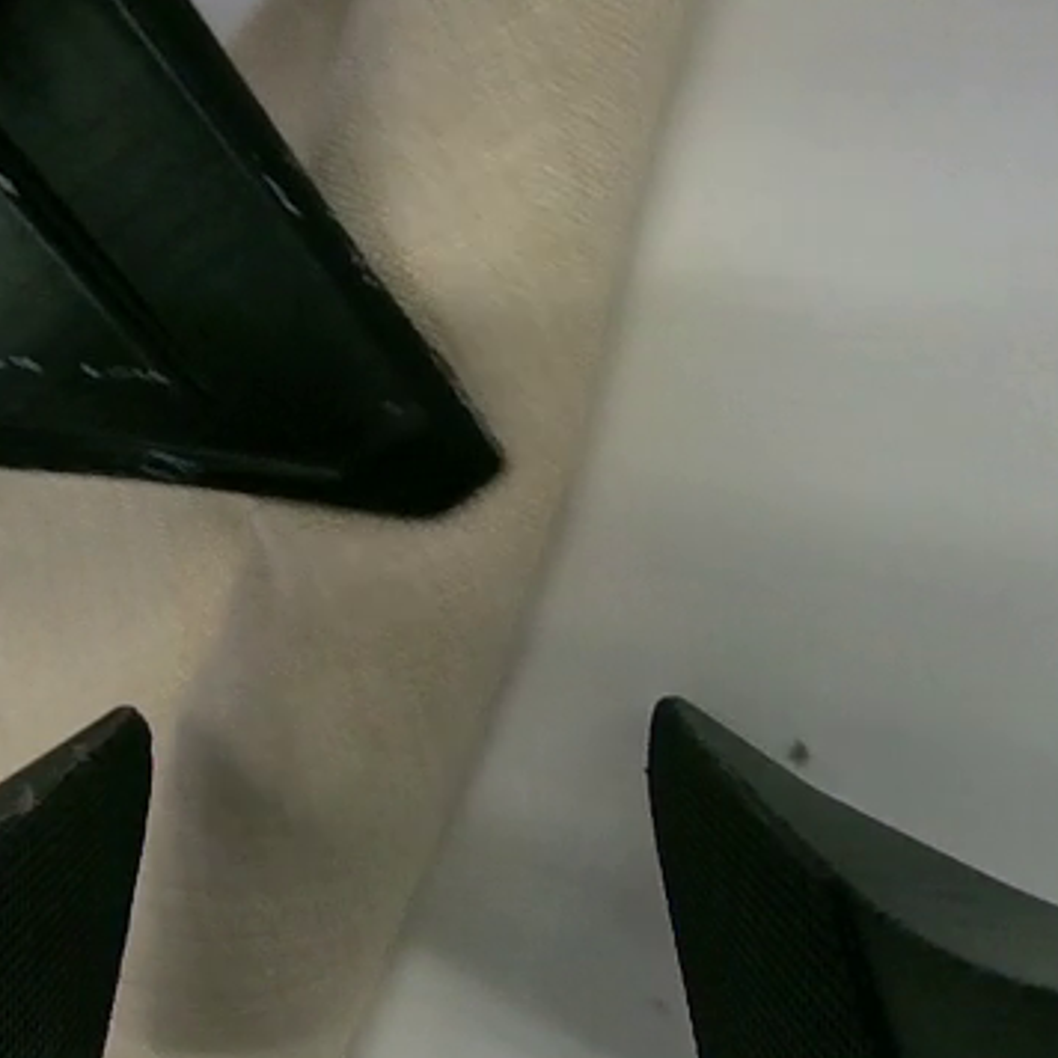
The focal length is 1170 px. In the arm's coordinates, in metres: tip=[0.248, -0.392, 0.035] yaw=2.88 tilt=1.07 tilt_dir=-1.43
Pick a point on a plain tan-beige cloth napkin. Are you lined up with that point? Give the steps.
Plain tan-beige cloth napkin: pixel (465, 52)
Spot straight below the gripper: (467, 722)
Gap right in the picture ~ 0.014 m
Gap up in the picture ~ 0.084 m
Picture right, in the arm's axes = (cos(yaw), sin(yaw)) = (cos(2.88), sin(2.88)) = (-0.966, 0.259)
Picture up, in the arm's axes = (-sin(yaw), cos(yaw)) = (-0.259, -0.966)
Move = gap right * picture right + gap up * picture up = 0.014 * (-0.966, 0.259) + 0.084 * (-0.259, -0.966) = (-0.035, -0.078) m
Goal = tip + move = (0.248, -0.392) + (-0.035, -0.078) = (0.213, -0.470) m
Length of the move = sqrt((-0.035)**2 + (-0.078)**2) = 0.085 m
Lined up (within 0.02 m)? 0.085 >= 0.02, so no
